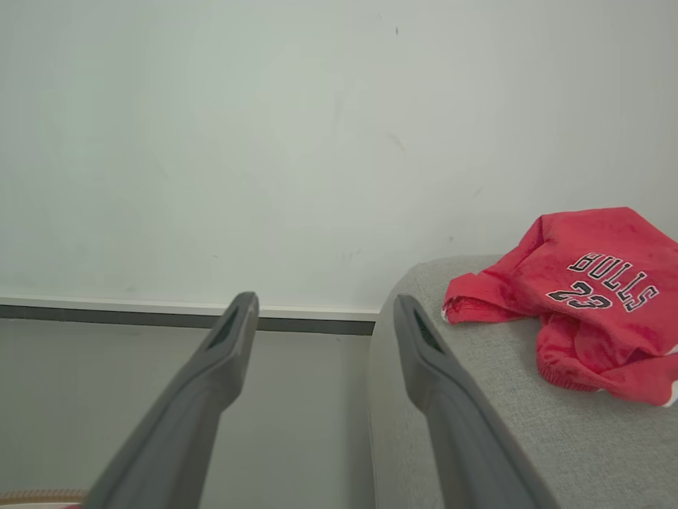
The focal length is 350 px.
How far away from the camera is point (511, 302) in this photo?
1.056ft

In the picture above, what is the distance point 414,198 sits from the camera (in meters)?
0.649

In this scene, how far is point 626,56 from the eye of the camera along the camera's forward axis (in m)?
0.537

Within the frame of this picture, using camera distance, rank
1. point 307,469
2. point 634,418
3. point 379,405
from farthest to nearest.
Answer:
point 307,469, point 379,405, point 634,418

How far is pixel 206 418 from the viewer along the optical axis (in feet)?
0.234

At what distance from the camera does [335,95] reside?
573 millimetres

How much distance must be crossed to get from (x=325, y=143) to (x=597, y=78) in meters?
0.439

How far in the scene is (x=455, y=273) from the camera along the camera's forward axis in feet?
1.349

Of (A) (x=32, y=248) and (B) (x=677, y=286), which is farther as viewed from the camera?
(A) (x=32, y=248)

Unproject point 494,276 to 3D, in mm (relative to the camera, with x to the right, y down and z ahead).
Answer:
(158, 22, 352)

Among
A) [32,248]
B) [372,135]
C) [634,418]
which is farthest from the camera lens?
[32,248]

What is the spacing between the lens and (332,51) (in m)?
0.545

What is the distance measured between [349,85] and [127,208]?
47.1 centimetres

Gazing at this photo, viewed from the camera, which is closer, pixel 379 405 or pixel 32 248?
pixel 379 405

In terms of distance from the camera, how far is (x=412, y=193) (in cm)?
64.6

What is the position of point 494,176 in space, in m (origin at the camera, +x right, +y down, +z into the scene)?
(0.275, -0.138, 0.629)

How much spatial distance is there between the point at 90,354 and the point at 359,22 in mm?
812

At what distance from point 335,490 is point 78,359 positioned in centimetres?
60.0

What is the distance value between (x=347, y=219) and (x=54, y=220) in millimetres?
588

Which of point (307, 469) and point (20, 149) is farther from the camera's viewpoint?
point (20, 149)

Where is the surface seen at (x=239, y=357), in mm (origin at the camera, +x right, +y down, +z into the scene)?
(-25, 26, 84)

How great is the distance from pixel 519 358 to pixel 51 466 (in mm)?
691

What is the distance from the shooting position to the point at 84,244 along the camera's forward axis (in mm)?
699
